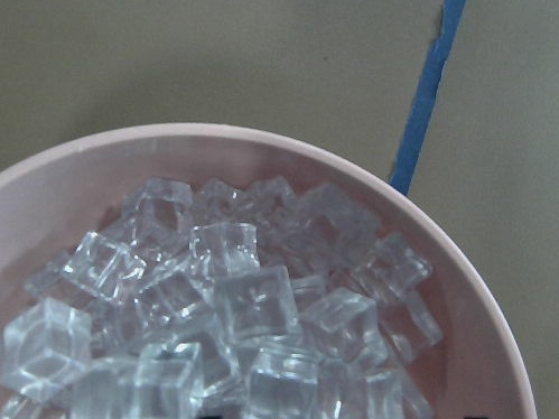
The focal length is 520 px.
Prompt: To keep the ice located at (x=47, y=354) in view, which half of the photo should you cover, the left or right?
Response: Right

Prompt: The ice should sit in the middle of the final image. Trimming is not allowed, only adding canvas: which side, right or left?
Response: Left

